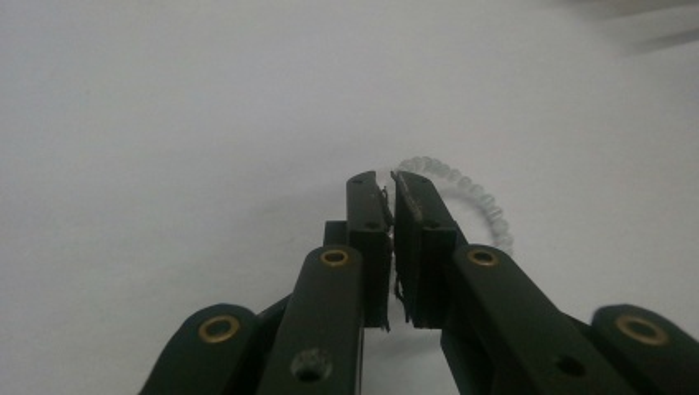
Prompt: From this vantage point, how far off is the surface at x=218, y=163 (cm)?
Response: about 14.3cm

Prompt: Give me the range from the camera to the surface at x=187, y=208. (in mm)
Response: about 130mm

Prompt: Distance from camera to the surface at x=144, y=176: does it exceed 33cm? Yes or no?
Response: no

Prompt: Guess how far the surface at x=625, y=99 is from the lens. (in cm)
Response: about 20.9cm

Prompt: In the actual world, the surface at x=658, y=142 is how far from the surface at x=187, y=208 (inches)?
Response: about 9.3in

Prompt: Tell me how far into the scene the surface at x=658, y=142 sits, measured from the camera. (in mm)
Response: about 190mm

